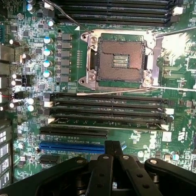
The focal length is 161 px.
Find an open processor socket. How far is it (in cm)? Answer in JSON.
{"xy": [118, 61], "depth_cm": 20.2}
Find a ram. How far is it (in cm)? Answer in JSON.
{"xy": [108, 119], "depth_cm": 21.0}
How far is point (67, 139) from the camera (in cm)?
21.9
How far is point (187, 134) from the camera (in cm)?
21.1
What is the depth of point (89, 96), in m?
0.205
